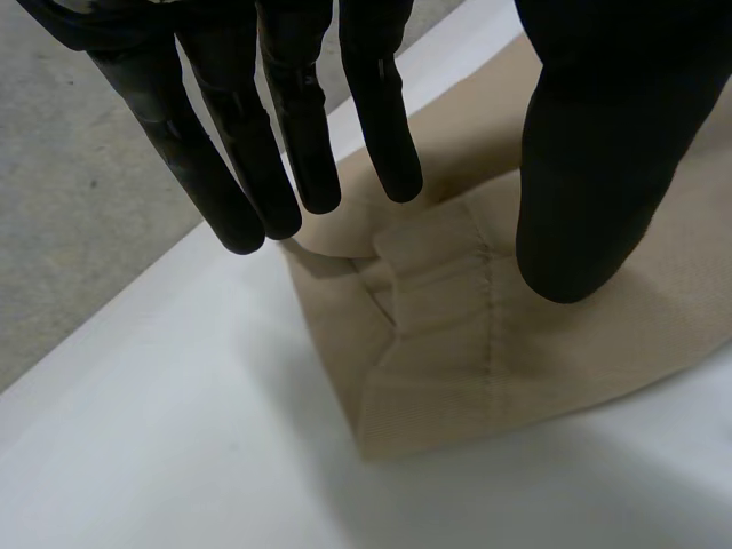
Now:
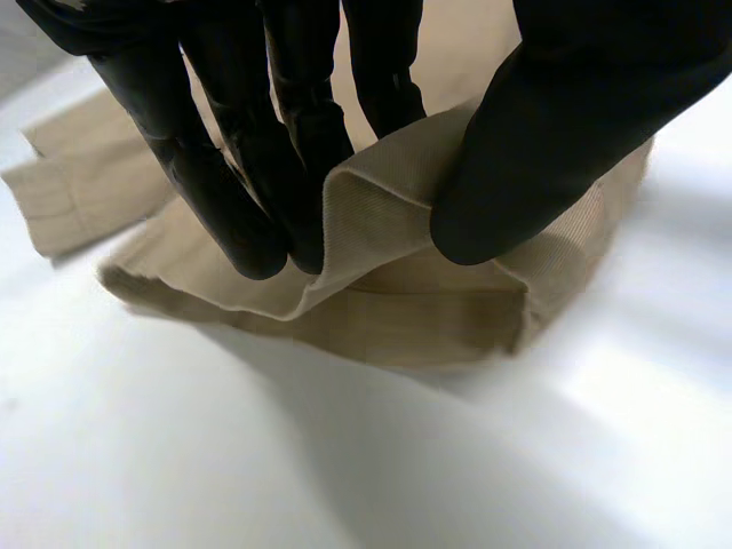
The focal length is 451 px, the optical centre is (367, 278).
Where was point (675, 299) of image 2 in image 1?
out of view
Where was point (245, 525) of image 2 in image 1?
out of view
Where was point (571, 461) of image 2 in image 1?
out of view
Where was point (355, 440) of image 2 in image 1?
out of view
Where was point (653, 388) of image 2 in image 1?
out of view
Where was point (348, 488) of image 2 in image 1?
out of view
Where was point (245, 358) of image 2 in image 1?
out of view
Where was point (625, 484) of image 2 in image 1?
out of view
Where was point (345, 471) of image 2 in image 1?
out of view
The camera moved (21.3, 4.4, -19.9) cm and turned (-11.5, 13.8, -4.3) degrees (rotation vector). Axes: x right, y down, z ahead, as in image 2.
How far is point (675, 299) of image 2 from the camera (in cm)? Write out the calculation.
Match in image 1: out of view, so can't triangulate
Depth ~ 24.2 cm
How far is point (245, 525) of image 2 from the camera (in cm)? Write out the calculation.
Match in image 1: out of view, so can't triangulate
Depth ~ 23.2 cm
